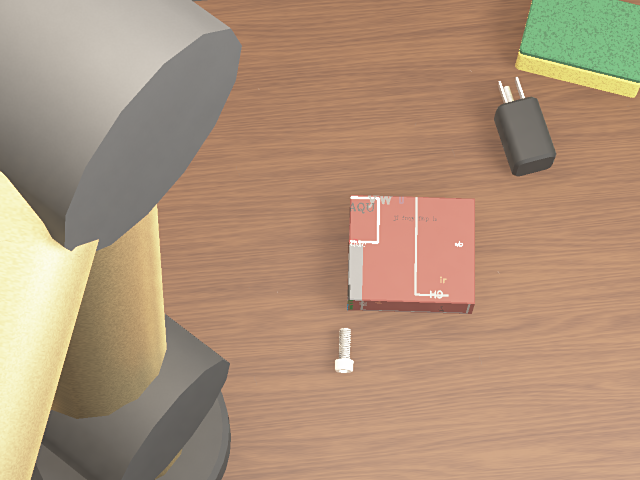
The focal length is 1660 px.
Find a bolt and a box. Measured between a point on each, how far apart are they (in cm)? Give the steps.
Bolt: pixel (344, 352), depth ≈ 113.0 cm
Box: pixel (411, 254), depth ≈ 113.5 cm
Offset in the image plane ≈ 8.1 cm
Depth offset = 113.5 − 113.0 = 0.5 cm
Total distance = √(offset in the image plane² + depth offset²) = √(8.1² + 0.5²) = 8.1 cm
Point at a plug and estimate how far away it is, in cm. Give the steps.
Location: (523, 133)
Edge pixels: (508, 86), (536, 171)
Apparent size = √((536 − 508)² + (171 − 86)²) = 89 px
True size ≈ 6.7 cm
Depth = focal length × true size ÷ apparent size = 1660 × 6.7 ÷ 89 = 125.0 cm
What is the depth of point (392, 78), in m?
1.207
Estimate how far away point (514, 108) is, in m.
1.168
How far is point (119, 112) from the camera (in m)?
0.559
